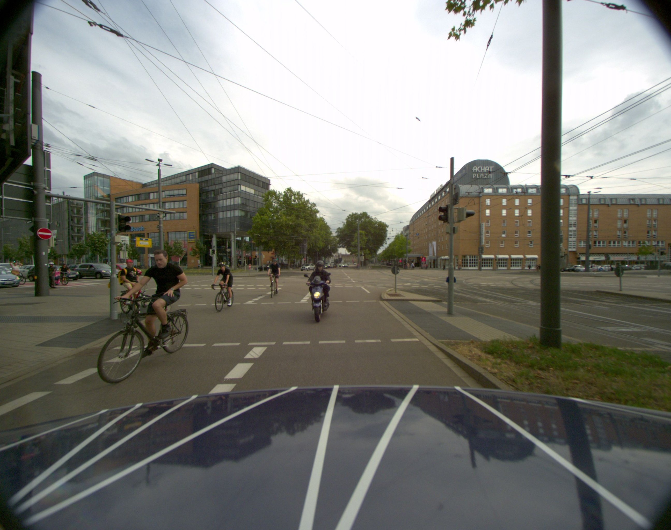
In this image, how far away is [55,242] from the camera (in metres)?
12.7

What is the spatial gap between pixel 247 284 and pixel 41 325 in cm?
1207

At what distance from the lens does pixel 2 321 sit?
712 centimetres

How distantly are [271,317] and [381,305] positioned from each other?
4.09m

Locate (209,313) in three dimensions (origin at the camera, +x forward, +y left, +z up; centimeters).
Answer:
(863, 466, -167)

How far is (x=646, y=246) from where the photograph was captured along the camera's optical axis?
56.2m

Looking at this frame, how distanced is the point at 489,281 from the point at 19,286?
1461 inches

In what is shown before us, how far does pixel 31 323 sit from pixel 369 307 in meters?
10.3

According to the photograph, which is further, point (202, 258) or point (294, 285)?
point (202, 258)

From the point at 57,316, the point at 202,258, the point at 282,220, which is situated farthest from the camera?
the point at 202,258

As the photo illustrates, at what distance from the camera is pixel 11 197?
1168cm

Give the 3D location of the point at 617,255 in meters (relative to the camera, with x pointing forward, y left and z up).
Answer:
(62.38, -74.34, 3.27)

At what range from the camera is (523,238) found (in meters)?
62.2

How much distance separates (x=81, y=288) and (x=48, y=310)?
10.7 metres

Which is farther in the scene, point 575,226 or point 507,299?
point 575,226

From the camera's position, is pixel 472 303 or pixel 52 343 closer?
pixel 52 343

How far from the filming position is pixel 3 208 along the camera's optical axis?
11.4 m

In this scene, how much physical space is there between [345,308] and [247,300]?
5433 millimetres

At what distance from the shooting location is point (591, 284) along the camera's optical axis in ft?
60.8

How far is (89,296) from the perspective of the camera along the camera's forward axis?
44.1 feet

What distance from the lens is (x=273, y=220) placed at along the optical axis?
55.7 meters

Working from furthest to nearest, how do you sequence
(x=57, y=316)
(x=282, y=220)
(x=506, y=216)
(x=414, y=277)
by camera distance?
(x=506, y=216) > (x=282, y=220) > (x=414, y=277) > (x=57, y=316)

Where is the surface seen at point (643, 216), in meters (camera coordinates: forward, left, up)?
(62.45, -81.28, 13.45)
